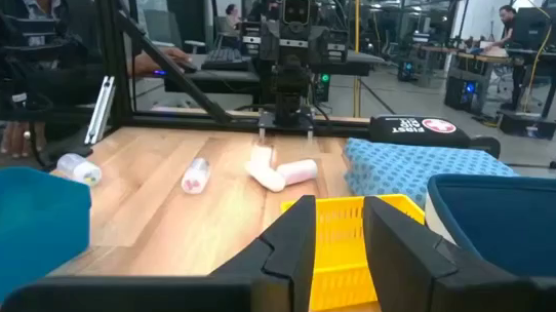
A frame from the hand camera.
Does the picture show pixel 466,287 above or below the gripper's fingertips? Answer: below
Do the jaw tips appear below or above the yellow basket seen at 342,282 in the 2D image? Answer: above
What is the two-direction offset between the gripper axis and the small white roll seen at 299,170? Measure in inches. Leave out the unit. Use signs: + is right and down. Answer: -1.3, +6.3
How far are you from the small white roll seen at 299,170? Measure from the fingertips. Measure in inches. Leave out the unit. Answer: 16.6
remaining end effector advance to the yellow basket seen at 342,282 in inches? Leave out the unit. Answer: 5.2
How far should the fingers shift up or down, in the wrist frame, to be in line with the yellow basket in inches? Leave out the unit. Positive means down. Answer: +6.0
